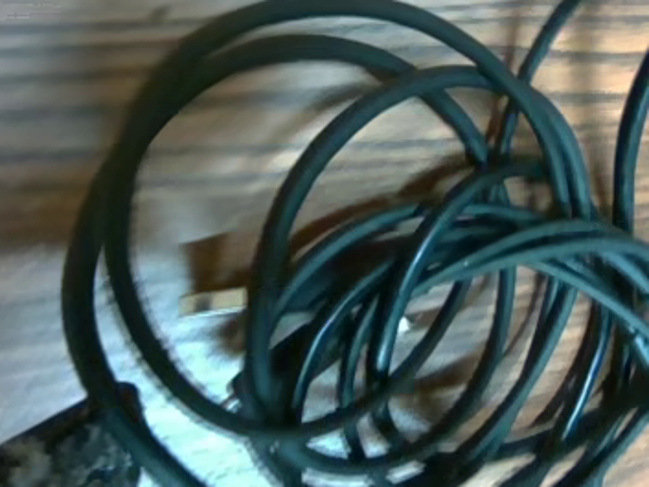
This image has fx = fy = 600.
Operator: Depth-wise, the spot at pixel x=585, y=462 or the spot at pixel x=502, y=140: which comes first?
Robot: Pretty sure it's the spot at pixel x=502, y=140.
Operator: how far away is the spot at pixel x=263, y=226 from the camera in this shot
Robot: The camera is 0.130 metres from the spot at pixel x=263, y=226.
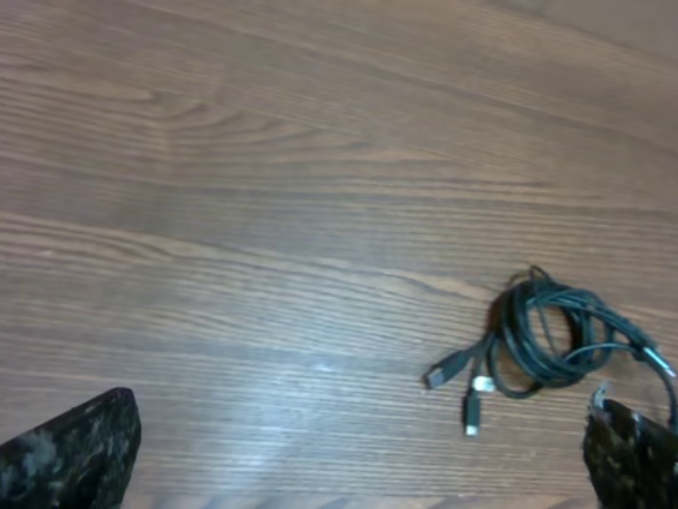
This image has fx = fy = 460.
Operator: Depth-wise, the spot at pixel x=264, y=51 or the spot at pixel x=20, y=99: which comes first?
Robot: Pretty sure it's the spot at pixel x=20, y=99.
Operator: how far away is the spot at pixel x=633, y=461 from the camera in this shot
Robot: The camera is 0.075 metres from the spot at pixel x=633, y=461.
